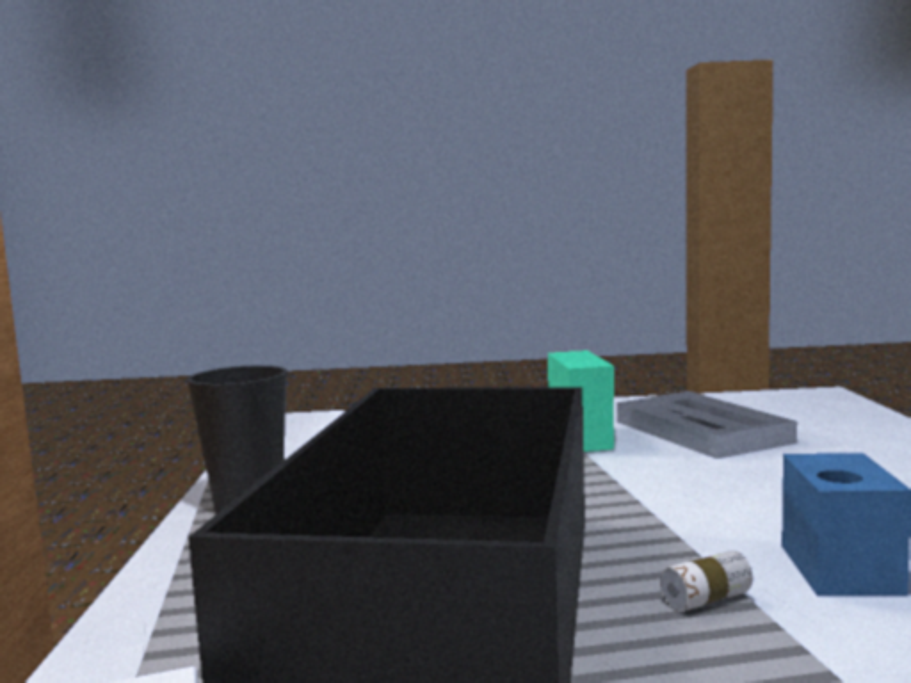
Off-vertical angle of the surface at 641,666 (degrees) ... 90
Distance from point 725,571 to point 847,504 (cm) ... 8.5
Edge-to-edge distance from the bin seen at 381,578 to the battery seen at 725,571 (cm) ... 4.9
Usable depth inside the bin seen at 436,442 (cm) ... 10.0
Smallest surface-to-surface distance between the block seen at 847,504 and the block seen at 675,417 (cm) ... 20.7
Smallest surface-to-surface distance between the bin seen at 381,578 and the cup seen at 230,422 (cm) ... 8.1
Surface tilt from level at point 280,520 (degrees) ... 90
